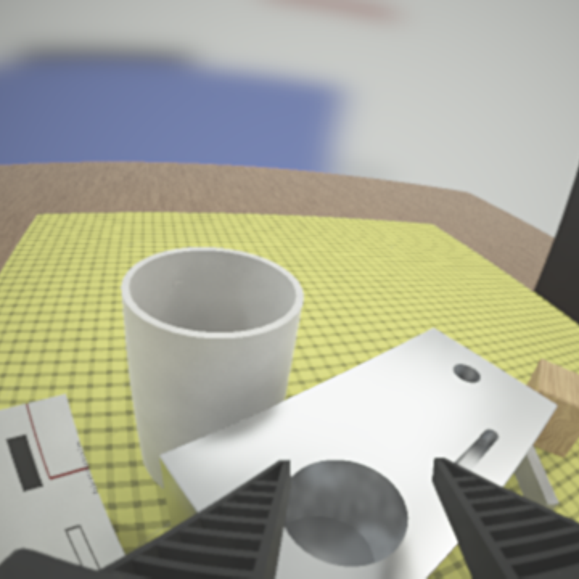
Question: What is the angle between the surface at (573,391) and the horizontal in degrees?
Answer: 0°

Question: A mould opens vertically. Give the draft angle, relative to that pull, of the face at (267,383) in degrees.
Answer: 0°

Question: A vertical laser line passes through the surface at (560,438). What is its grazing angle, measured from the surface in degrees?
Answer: 0°

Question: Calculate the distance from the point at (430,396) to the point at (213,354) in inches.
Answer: 4 inches

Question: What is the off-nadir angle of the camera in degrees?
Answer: 62°

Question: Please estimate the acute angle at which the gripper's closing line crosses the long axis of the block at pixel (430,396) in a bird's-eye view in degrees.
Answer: 44°

